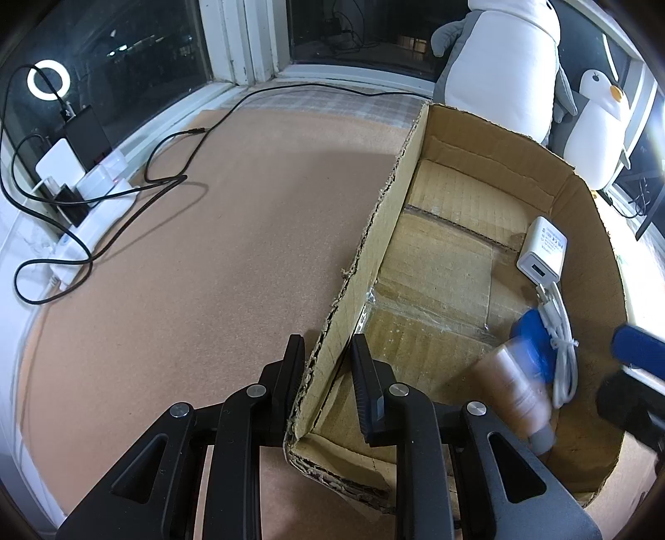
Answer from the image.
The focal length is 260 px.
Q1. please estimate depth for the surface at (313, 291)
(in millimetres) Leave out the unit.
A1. 154

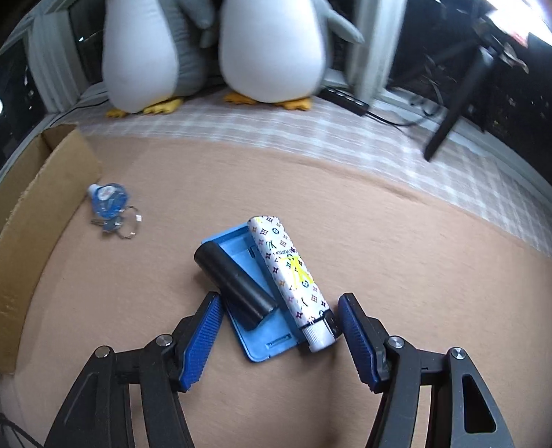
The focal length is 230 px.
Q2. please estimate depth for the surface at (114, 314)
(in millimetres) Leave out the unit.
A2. 113

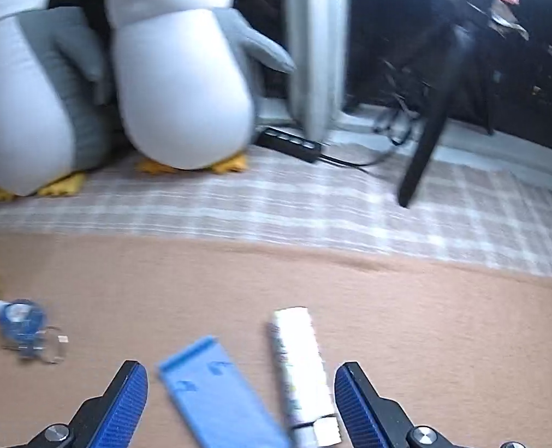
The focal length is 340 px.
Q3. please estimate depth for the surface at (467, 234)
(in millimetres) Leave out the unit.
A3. 252

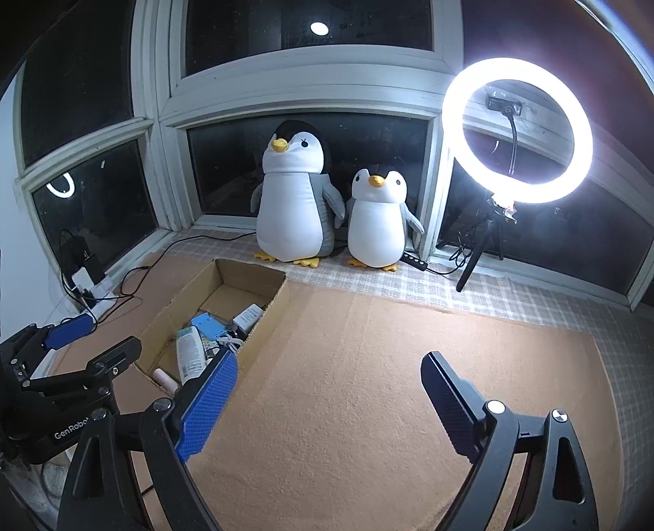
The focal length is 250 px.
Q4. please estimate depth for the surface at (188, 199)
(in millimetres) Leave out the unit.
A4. 663

